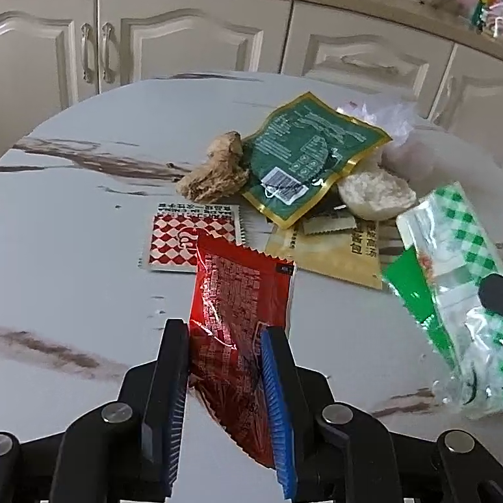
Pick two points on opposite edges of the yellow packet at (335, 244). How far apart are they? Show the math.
Real size ≈ 8.6 cm
Endpoints: (274, 228), (378, 256)
Size in pixels = sqrt((378 - 274)^2 + (256 - 228)^2) = 108 px
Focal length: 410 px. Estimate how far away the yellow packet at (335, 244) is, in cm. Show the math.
Depth = focal length * real size / size in pixels = 410 * 8.6 / 108 = 32.6 cm
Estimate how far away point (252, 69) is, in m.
0.929
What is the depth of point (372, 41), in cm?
86.1
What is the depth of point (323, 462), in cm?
7.0
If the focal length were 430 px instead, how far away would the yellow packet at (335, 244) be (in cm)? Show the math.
Depth = focal length * real size / size in pixels = 430 * 8.6 / 108 = 34.2 cm
